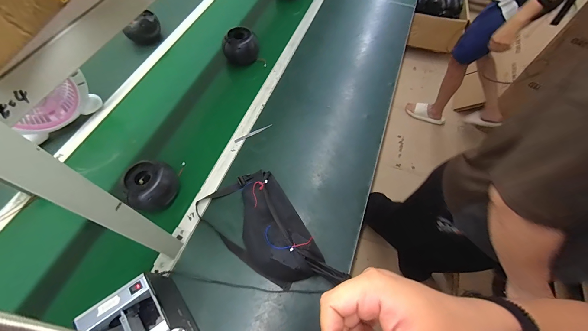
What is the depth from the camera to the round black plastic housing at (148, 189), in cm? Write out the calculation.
Opposite edges: (123, 186), (179, 186)
Real size parallel to the image plane ≈ 14.7 cm
Size in pixels = 179 - 123 = 56 px
Focal length ≈ 260 px
Depth = focal length * real size / size in pixels = 260 * 14.7 / 56 = 68.2 cm
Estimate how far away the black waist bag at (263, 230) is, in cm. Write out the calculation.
Opposite edges: (249, 174), (335, 285)
Real size parallel to the image plane ≈ 34.6 cm
Size in pixels = sqrt((335 - 249)^2 + (285 - 174)^2) = 140 px
Depth = focal length * real size / size in pixels = 260 * 34.6 / 140 = 64.3 cm
